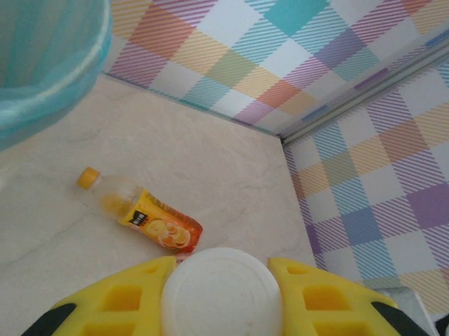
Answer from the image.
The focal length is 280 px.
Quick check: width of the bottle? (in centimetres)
5.6
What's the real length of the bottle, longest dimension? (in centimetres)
19.9
